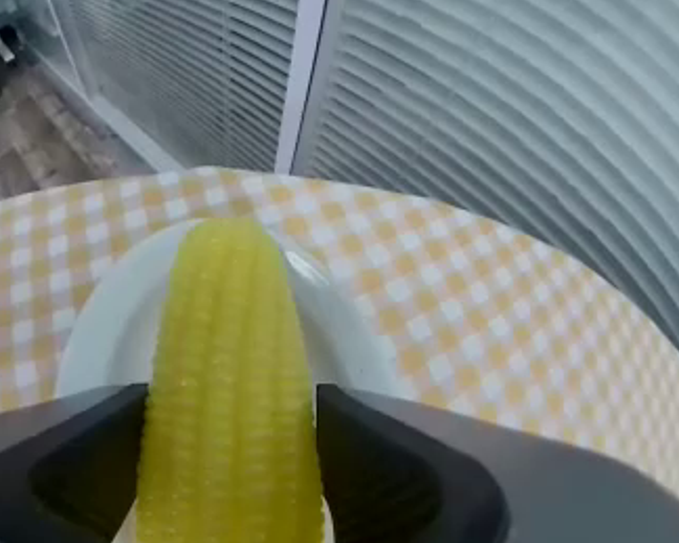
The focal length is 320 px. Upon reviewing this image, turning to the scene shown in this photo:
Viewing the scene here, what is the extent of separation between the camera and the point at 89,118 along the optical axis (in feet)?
3.15

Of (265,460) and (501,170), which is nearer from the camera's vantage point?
(265,460)

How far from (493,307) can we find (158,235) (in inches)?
7.33

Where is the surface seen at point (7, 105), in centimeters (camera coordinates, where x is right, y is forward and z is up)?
(-162.4, 88.0, 83.8)

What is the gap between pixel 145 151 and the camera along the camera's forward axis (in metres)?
0.92

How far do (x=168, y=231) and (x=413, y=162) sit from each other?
0.34 metres

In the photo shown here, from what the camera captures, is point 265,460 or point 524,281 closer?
point 265,460

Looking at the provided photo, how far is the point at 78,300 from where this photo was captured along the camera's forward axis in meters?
0.13

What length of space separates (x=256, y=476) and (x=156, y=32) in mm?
747

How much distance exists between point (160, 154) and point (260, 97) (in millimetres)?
673

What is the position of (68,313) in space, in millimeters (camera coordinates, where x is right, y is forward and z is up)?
(-134, 122, -26)

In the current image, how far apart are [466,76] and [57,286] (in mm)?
377

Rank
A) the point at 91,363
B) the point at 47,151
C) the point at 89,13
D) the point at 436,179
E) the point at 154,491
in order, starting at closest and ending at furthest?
the point at 154,491, the point at 91,363, the point at 436,179, the point at 89,13, the point at 47,151

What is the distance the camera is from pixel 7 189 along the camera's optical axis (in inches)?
30.15

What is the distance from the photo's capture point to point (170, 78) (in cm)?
56.3

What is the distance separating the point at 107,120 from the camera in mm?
913

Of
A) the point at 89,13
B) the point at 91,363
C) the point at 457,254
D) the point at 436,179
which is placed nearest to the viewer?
the point at 91,363

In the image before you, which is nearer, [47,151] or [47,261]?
[47,261]

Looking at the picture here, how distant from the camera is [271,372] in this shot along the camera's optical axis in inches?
3.73

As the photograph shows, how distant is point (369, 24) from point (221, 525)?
40.2 centimetres

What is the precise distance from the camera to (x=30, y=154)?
839 millimetres

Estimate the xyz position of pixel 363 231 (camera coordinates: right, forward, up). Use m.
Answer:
(0.014, 0.179, 0.022)

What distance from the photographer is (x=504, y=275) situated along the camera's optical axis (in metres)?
0.19
